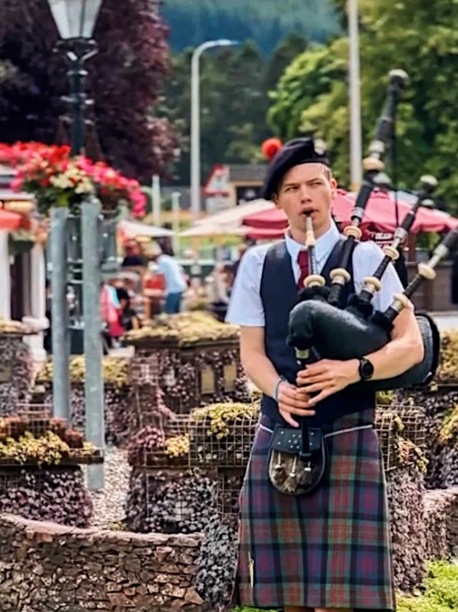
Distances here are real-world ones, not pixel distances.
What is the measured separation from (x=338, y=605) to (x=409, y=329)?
91 centimetres

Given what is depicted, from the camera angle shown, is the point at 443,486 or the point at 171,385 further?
the point at 171,385

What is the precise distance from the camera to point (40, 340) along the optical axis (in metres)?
33.2

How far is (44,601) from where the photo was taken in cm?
1012

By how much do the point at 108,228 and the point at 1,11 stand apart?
123ft

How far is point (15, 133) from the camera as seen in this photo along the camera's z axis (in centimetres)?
5388

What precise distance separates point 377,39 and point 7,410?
39043 mm

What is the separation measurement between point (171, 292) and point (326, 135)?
2410cm

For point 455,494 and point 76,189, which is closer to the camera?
point 455,494

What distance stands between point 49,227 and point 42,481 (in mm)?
6667

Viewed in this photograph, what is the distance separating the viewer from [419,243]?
105 feet

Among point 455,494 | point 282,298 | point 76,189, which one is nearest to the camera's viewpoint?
point 282,298

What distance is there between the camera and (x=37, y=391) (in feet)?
61.6

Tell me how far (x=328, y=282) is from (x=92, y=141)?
4483 centimetres

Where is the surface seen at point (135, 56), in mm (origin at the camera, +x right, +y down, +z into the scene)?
(-2453, -6524, 55772)

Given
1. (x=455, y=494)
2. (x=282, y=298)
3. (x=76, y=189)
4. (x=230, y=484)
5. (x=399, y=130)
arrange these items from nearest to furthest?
(x=282, y=298) < (x=230, y=484) < (x=455, y=494) < (x=76, y=189) < (x=399, y=130)

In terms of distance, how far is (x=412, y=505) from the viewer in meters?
9.93

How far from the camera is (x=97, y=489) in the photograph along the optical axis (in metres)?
14.2

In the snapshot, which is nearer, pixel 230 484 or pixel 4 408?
pixel 230 484

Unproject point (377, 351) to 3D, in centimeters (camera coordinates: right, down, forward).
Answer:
(47, 14, 673)

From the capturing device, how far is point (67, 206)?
16.6 meters

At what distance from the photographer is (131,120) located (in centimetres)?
5605

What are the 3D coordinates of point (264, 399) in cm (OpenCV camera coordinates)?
(12, 31, 703)
